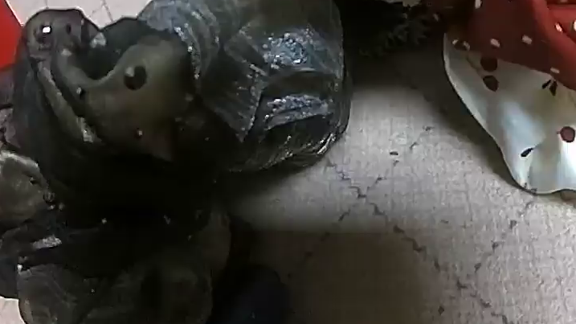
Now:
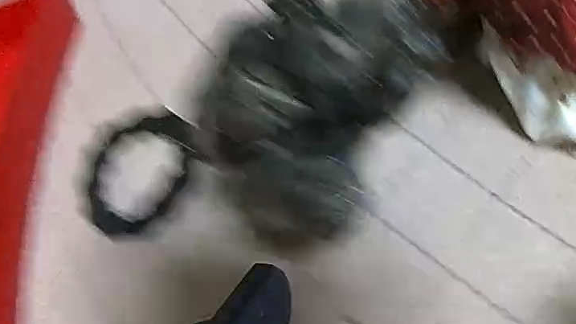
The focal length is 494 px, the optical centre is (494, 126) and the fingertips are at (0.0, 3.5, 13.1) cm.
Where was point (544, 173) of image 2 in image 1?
[552, 232]
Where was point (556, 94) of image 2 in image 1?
[554, 120]
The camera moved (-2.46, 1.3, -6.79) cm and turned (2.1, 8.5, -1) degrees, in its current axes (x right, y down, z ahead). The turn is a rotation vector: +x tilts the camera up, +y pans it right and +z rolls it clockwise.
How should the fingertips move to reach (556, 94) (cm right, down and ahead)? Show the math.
Same point in image 1: (554, 120)
Lens distortion: small
With the camera's turn undone = (554, 120) rotated by (-2.1, -8.5, 1) degrees = (480, 139)
Parallax in x = 480 - 556 = -76 px
Pixels from centre = 480 - 494 = -14 px
Depth = (focal length * move right - pixels from centre * move ahead) / parallax = (494 * (-2.46) - (-14) * (-6.79)) / (-76) = (-1215.24 - 95.06) / (-76) = -1310.3 / (-76) = 17.2 cm
Right of the camera = (x - centre x) * depth / focal length = (556 - 494) * 17.2 / 494 = 2.2 cm
Down from the camera = (y - centre y) * depth / focal length = (94 - 126) * 17.2 / 494 = -1.1 cm
Offset = (right, down, depth) - fingertips = (2.2, -1.1, 17.2) - (0.0, 3.5, 13.1) = (2.2, -4.6, 4.1) cm
Would closing now pinch that exact spot? no
